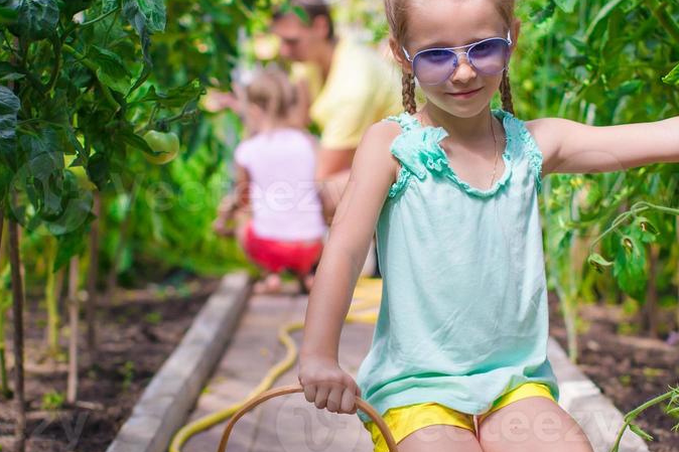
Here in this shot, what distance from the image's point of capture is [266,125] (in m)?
6.21

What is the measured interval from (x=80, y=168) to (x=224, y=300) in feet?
6.04

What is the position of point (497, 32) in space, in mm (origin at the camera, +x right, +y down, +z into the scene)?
(322, -395, 2538)

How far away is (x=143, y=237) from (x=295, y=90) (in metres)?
1.22

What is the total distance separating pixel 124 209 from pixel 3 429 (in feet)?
6.07

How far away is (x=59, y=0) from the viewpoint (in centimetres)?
236

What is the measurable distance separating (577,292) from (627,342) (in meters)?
0.31

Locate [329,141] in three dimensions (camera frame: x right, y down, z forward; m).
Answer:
(-0.05, -0.42, 6.22)

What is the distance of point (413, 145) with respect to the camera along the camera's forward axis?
8.54 ft

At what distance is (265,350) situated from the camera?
4.72 m

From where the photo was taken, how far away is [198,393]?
13.2ft

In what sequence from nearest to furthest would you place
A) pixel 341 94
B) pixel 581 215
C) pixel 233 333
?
pixel 581 215 → pixel 233 333 → pixel 341 94

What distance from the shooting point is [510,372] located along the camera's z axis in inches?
104

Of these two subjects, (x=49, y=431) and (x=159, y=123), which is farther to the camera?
(x=49, y=431)

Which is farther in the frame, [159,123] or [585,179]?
[585,179]

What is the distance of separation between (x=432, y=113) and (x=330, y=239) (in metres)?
0.39

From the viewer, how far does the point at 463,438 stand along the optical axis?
2.55 m

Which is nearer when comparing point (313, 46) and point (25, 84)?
point (25, 84)

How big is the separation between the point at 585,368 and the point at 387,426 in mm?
1899

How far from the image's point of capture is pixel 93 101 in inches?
104

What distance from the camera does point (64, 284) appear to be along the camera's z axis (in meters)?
5.39

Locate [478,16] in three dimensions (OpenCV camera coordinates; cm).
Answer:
(28, -42, 250)

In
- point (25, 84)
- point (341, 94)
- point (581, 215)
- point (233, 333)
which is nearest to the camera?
point (25, 84)
